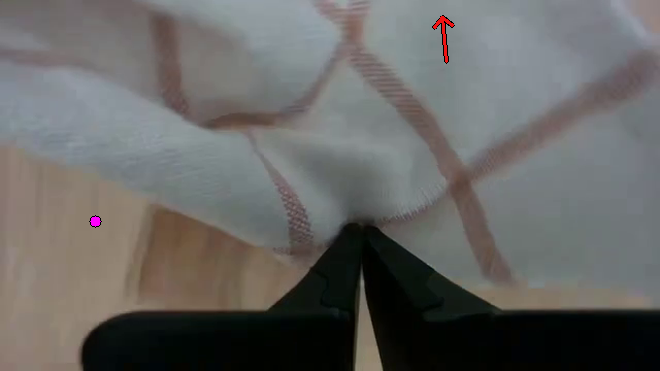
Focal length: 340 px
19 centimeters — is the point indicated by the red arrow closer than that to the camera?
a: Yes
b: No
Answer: a
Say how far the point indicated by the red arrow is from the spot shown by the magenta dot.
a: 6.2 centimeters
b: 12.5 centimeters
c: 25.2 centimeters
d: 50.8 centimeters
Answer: b
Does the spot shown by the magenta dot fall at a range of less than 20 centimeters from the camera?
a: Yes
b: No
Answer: a
